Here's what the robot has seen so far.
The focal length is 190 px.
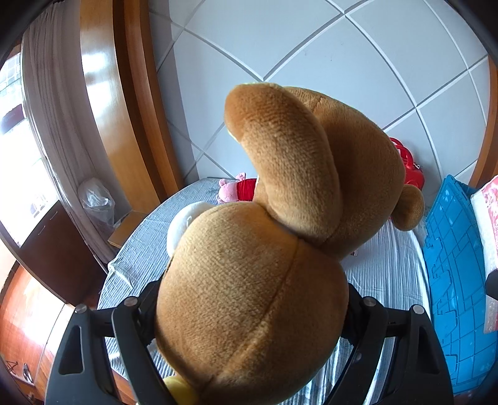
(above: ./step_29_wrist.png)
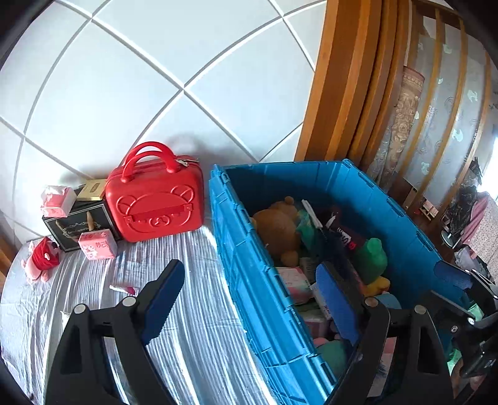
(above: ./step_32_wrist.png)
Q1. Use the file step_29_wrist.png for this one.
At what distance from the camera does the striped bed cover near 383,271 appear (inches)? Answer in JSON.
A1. {"result_in": 18.3}

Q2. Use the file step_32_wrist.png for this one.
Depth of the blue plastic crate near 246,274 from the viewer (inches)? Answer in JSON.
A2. {"result_in": 9.4}

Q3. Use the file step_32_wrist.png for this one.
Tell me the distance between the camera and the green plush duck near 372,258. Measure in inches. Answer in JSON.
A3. {"result_in": 14.1}

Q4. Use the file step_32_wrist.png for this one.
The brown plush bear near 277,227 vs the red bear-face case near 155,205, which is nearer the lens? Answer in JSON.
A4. {"result": "brown plush bear"}

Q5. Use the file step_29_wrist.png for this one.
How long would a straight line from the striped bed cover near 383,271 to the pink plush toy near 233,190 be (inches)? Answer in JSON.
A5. {"result_in": 23.3}

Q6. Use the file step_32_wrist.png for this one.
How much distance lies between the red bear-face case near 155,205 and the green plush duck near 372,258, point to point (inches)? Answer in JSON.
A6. {"result_in": 22.4}

